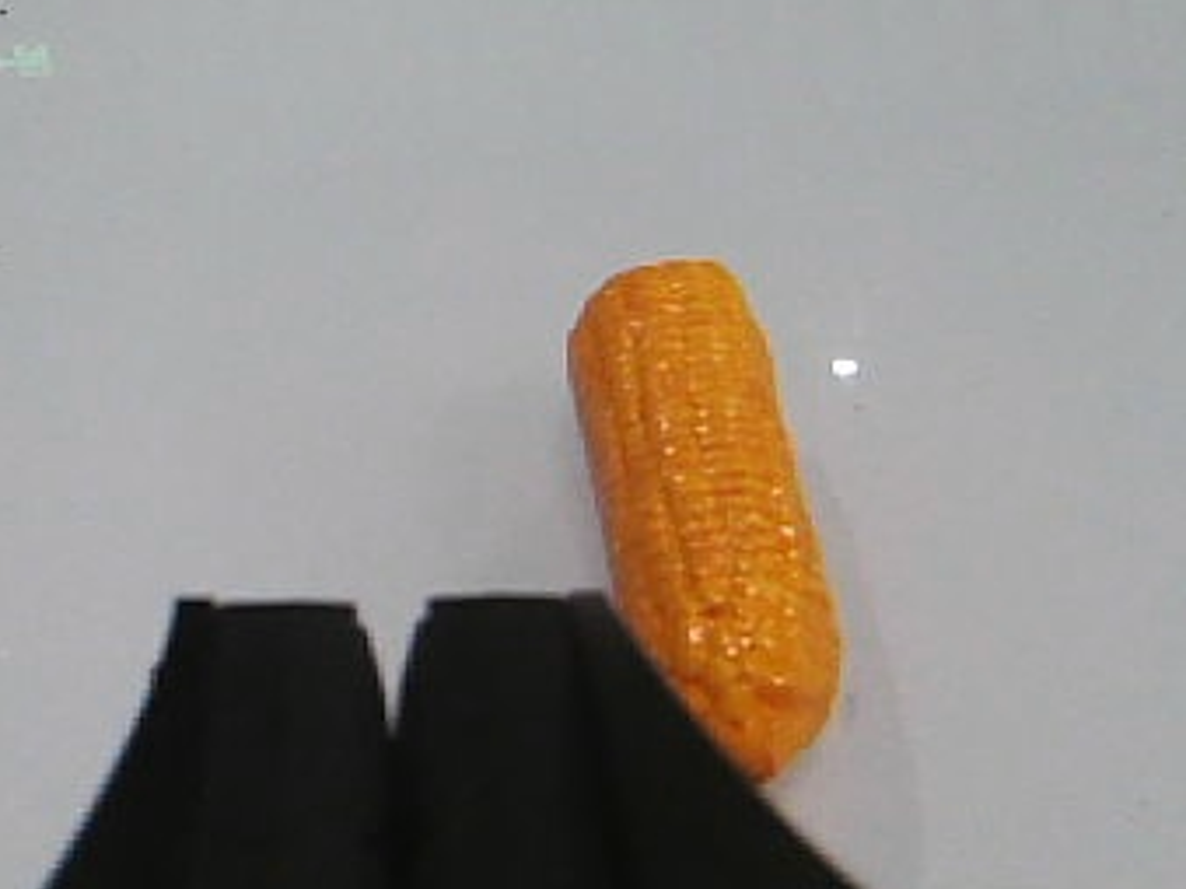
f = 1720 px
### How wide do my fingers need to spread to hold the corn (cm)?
3.8 cm.

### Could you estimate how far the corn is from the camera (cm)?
31.8 cm.

